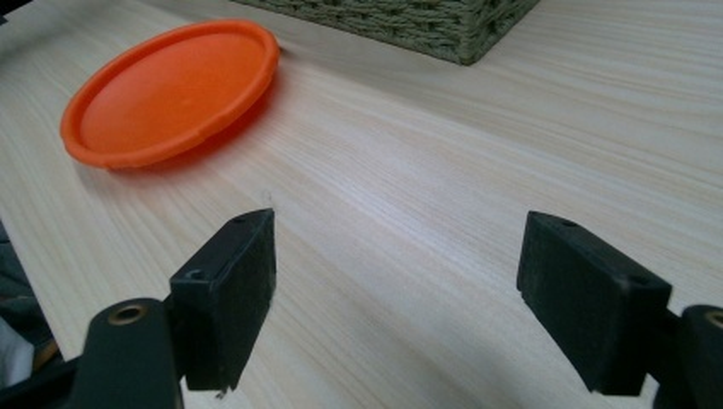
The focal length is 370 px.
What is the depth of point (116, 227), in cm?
20.7
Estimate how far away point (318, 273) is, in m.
0.16
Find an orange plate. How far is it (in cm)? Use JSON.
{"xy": [174, 89], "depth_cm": 27.0}
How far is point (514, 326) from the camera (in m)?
0.13
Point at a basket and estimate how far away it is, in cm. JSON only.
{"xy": [408, 21], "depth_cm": 22.8}
